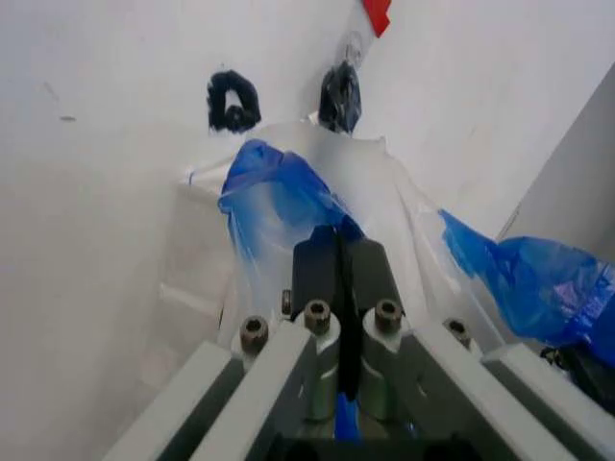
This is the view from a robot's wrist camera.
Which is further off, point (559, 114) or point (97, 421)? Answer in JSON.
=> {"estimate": "point (559, 114)"}
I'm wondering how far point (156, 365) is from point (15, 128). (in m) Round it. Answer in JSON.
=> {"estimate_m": 0.22}
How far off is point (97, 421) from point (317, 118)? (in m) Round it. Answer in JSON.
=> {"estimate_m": 0.43}
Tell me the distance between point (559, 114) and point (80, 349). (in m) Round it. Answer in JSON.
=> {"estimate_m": 0.83}
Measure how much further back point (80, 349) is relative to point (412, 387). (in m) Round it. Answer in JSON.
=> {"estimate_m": 0.30}
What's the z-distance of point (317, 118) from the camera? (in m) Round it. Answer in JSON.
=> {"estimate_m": 0.37}
